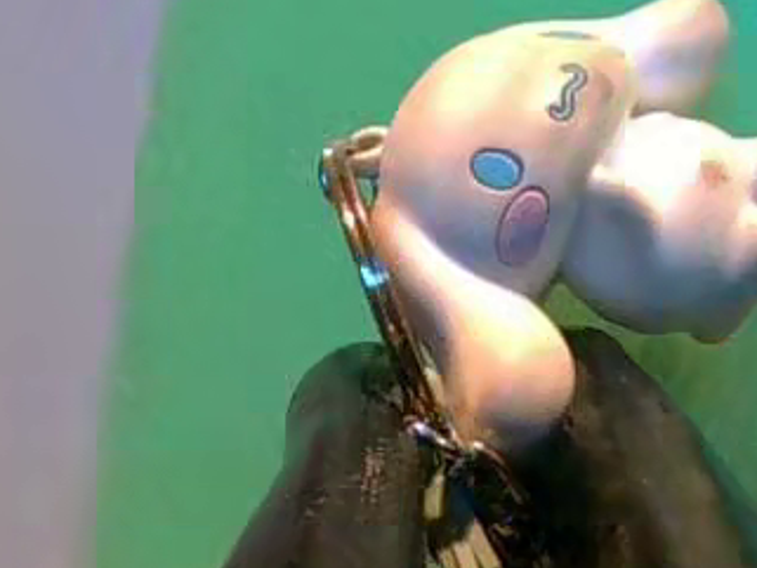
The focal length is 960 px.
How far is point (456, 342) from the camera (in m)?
0.082
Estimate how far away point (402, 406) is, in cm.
8.4
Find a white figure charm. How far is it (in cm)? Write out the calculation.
Position in the image: (543, 161)
Edge pixels: (507, 29), (637, 328)
Size in pixels = √((637 - 507)² + (328 - 29)²) = 326 px
Real size ≈ 3.2 cm
Distance from the camera = focal length × real size / size in pixels = 960 × 3.2 / 326 = 9.4 cm
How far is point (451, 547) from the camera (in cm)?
8.4
